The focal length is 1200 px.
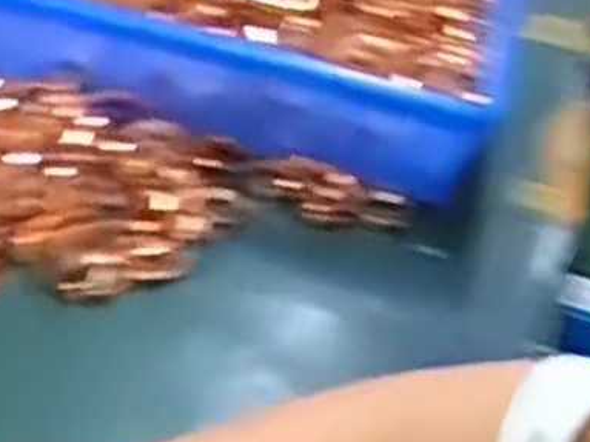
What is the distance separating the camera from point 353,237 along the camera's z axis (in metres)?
0.555

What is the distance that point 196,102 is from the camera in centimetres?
57.3

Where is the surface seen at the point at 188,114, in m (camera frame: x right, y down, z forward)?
(-0.051, -0.051, 0.580)

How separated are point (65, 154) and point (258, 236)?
93 millimetres

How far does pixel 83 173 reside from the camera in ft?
1.728

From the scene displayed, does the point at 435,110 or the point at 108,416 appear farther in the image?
the point at 435,110

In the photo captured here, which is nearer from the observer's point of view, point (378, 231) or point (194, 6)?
point (378, 231)

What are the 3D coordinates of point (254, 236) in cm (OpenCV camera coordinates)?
(-1.8, 0.7, 54.2)

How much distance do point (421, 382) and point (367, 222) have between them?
195mm

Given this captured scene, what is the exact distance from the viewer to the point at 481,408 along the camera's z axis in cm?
36.5

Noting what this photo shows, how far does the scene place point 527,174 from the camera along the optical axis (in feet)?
2.023

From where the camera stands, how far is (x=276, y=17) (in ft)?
2.191

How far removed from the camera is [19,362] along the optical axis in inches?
18.33

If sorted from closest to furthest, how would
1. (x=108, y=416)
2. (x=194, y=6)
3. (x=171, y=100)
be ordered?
(x=108, y=416) < (x=171, y=100) < (x=194, y=6)

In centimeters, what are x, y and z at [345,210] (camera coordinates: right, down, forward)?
(2.3, -0.5, 56.5)

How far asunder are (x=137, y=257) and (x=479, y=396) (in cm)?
17.9

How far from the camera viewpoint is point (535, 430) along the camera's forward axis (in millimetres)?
349

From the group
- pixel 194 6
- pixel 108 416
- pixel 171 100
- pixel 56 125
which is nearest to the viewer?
pixel 108 416

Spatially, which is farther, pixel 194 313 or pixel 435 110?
pixel 435 110

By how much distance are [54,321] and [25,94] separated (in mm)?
137

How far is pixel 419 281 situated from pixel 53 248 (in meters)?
0.161

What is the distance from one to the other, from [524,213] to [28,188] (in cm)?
23.9

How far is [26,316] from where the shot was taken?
47.1 centimetres
